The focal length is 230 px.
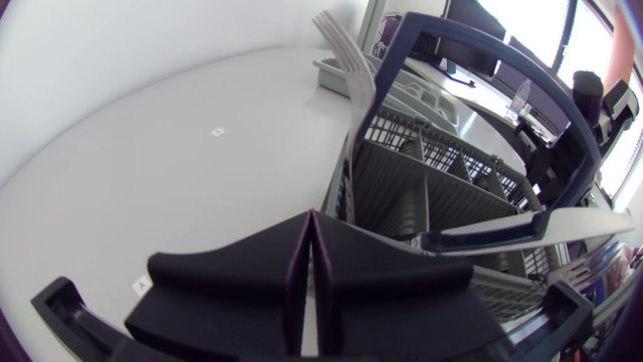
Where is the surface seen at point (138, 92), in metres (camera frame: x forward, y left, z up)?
(0.359, 0.366, 0.152)

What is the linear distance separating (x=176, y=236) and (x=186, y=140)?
0.499ft

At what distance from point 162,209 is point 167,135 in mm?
136

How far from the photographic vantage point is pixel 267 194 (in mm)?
250

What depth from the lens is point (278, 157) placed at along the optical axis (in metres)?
0.299

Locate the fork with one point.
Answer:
(342, 50)

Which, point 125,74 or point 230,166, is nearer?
point 230,166

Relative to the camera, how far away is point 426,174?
0.171m

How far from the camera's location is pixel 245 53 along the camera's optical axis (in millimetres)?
626

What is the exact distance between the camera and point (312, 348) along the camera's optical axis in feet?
0.454

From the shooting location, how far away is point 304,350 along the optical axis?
5.34 inches

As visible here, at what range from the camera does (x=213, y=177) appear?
9.87 inches

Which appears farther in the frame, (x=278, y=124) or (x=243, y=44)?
(x=243, y=44)

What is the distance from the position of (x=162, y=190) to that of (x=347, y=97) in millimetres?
403

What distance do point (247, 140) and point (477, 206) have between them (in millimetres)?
292

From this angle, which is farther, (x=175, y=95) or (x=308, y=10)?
(x=308, y=10)

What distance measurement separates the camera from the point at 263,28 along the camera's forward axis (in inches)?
24.75

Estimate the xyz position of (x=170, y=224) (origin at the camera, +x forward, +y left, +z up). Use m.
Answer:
(0.193, 0.143, -0.061)
